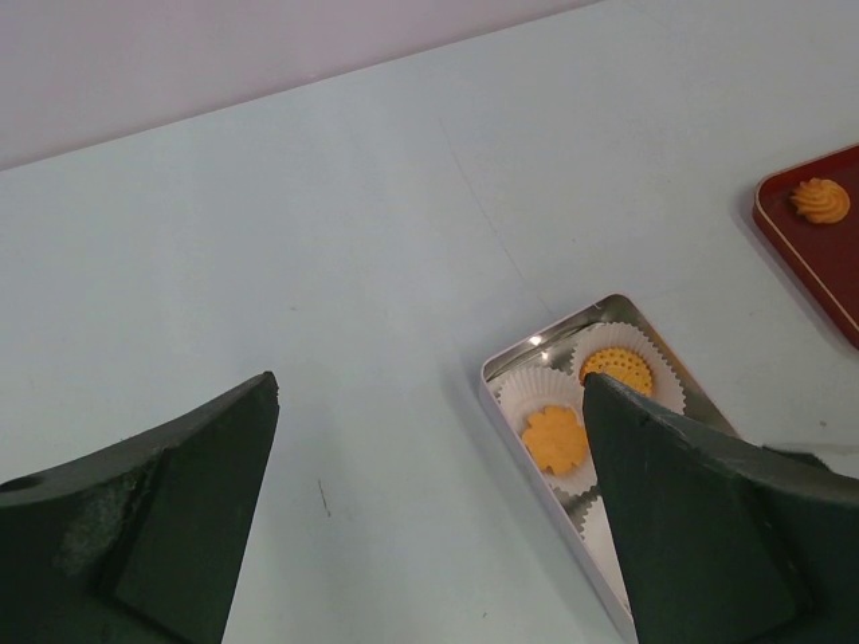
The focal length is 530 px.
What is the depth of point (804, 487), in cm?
6.7
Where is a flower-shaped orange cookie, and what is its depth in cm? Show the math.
Location: (556, 439)
Opposite edges: (539, 410), (572, 471)
Apparent span = sqrt((572 - 539)^2 + (471 - 410)^2) = 69 px
True span ≈ 4.3 cm
Distance = focal length * true span / apparent span = 530 * 4.3 / 69 = 33.0 cm
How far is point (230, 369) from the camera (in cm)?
38.8
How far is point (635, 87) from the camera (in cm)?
48.3
